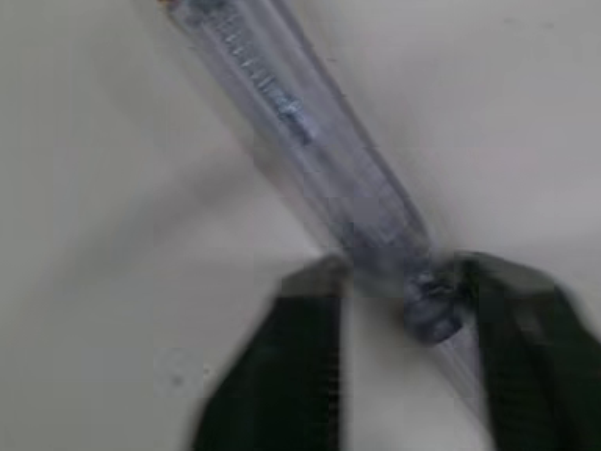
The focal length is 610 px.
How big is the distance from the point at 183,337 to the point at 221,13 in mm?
55

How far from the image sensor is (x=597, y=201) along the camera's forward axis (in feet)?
0.321

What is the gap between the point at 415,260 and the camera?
0.326 ft

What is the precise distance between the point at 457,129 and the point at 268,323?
42 millimetres

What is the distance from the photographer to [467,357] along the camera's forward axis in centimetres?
10.7

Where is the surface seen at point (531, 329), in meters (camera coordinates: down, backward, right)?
(0.013, -0.072, 0.028)

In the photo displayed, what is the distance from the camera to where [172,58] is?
89 mm

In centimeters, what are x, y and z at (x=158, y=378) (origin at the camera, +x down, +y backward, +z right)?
(2.7, -11.1, -2.5)

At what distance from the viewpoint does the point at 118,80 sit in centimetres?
9.0

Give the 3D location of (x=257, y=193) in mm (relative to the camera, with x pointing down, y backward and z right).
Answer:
(-5, -97, -7)

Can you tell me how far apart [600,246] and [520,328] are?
38 millimetres

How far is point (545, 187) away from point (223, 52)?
54 mm

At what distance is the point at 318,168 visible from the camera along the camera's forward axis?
0.092 metres

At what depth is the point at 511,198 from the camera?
9.7 cm

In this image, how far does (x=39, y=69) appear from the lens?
0.090 m

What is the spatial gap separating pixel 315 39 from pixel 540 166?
0.041 metres

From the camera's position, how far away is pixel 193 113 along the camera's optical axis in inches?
3.62
